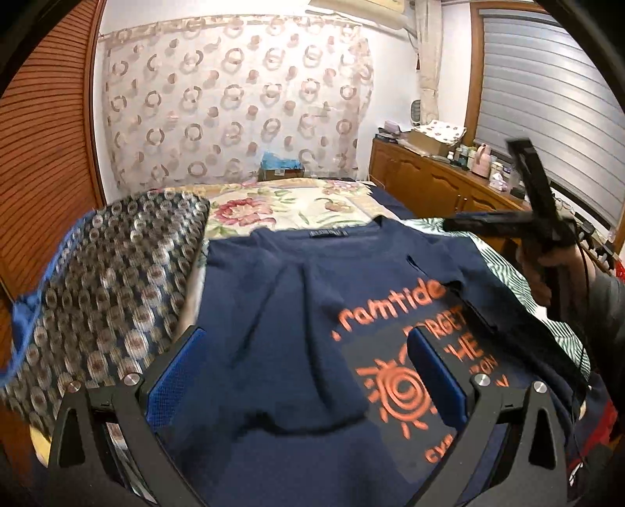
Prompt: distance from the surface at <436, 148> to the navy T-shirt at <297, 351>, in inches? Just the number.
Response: 68.4

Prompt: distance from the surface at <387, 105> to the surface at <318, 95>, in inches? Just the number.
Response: 26.0

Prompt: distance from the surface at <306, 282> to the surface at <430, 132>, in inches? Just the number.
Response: 71.7

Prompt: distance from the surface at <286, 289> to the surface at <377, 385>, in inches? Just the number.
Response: 5.0

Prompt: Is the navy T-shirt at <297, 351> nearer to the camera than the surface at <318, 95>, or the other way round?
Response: navy T-shirt at <297, 351>

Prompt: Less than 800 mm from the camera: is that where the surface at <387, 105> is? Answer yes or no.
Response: No

